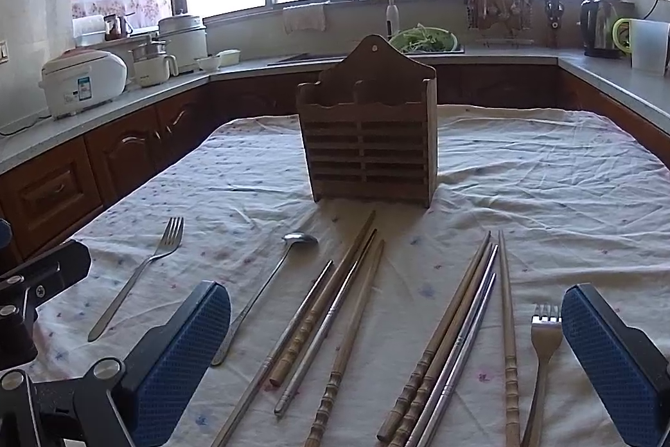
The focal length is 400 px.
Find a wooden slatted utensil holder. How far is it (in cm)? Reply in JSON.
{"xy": [370, 134], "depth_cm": 42.1}
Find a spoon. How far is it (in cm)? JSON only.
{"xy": [300, 240], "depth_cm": 37.1}
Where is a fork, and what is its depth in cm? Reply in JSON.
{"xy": [139, 275], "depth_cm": 32.1}
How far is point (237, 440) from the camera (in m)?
0.174
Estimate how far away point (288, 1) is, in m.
2.105
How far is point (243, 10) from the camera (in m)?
2.124
